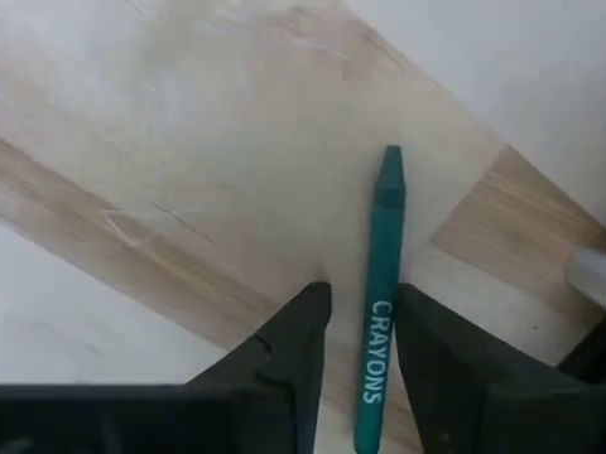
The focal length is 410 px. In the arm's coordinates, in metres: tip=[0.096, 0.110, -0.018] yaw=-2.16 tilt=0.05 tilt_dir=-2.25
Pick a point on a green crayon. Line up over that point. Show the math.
Green crayon: at (376, 296)
Spot straight below the gripper: (358, 300)
Gap right in the image ≈ 0.004 m
Gap up in the image ≈ 0.005 m
Image right, in the arm's axes = (cos(yaw), sin(yaw)) = (cos(-2.16), sin(-2.16)) = (-0.556, -0.831)
Image up, in the arm's axes = (-sin(yaw), cos(yaw)) = (0.831, -0.556)
Move = gap right · image right + gap up · image up = 0.004 · (-0.556, -0.831) + 0.005 · (0.831, -0.556) = (0.002, -0.006) m
New position = tip + move = (0.096, 0.110) + (0.002, -0.006) = (0.098, 0.104) m
Length of the move = √(0.002² + (-0.006)²) = 0.006 m
Lined up before the move (within 0.02 m)? 0.006 < 0.02, so yes
